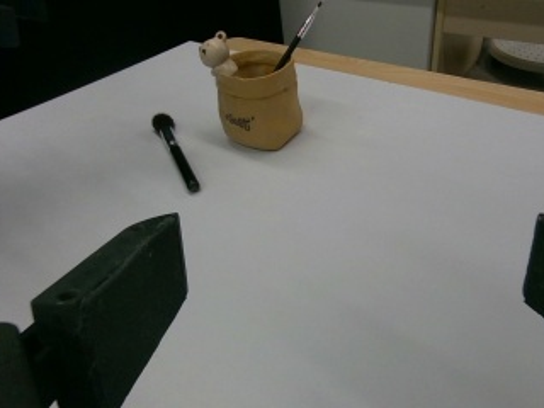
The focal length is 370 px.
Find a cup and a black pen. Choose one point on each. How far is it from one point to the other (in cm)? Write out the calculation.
Cup: pixel (259, 107), depth ≈ 33.7 cm
Black pen: pixel (279, 65), depth ≈ 34.9 cm
Difference across the image ≈ 4.7 cm
Depth difference = 34.9 − 33.7 = 1.2 cm
Straight-line distance = √(difference across the image² + depth difference²) = √(4.7² + 1.2²) = 4.9 cm
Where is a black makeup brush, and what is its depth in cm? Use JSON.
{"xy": [162, 123], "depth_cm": 41.0}
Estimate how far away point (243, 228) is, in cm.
29.2
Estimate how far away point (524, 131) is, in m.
0.355
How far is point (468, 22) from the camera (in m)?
1.336
